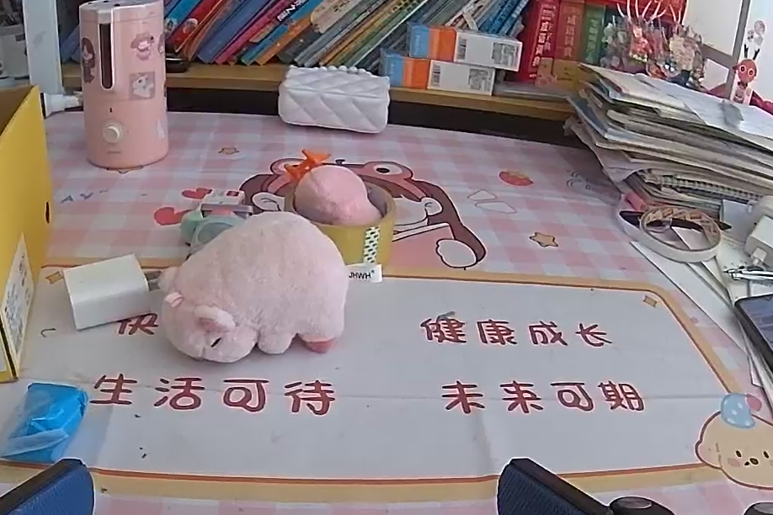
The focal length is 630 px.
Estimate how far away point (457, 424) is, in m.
0.33
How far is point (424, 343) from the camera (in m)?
0.39
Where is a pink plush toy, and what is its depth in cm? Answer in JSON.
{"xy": [270, 282], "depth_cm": 33.3}
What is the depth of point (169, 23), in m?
0.76
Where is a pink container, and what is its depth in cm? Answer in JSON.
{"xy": [120, 31], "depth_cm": 50.9}
